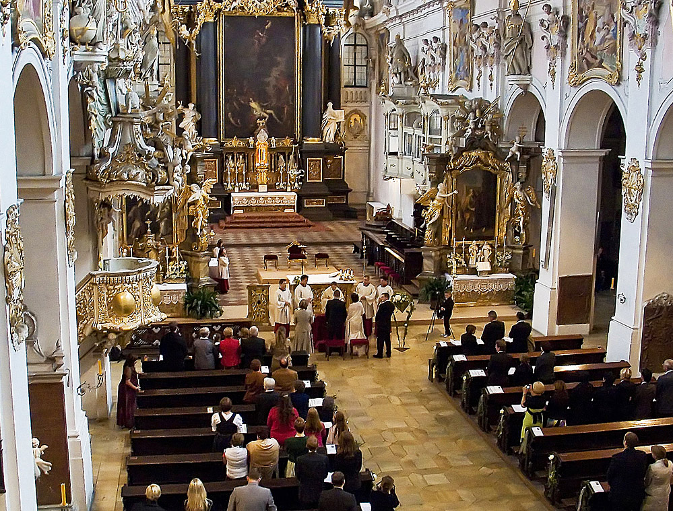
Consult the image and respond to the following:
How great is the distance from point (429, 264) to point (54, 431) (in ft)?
42.2

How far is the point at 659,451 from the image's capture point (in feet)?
30.9

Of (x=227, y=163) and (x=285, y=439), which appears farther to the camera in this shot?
(x=227, y=163)

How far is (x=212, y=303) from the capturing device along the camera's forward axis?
62.4 feet

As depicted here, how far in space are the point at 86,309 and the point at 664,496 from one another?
8.30 m

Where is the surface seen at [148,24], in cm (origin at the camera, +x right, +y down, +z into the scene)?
(-477, -586, 2159)

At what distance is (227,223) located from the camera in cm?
3172

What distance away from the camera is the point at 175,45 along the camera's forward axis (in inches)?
1299

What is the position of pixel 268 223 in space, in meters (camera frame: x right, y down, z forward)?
(-2.55, -1.19, 31.91)

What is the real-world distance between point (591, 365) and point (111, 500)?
793cm

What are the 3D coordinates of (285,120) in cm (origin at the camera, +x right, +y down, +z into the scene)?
(-208, -547, 3459)

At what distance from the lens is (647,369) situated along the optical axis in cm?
1252

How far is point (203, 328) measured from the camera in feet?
47.1

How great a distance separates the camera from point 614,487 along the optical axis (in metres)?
9.66

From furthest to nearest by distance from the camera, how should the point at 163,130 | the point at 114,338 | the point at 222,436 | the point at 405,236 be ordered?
the point at 405,236
the point at 163,130
the point at 114,338
the point at 222,436

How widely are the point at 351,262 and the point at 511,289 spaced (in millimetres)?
6115

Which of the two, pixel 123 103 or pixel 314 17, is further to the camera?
pixel 314 17

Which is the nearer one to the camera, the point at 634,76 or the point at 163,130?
the point at 634,76

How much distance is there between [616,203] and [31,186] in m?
17.5

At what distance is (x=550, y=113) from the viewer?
18.3 metres

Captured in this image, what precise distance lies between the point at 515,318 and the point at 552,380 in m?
6.55

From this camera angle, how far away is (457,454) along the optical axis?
12.7 meters

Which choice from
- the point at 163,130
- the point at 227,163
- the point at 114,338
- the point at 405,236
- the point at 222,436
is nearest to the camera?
the point at 222,436
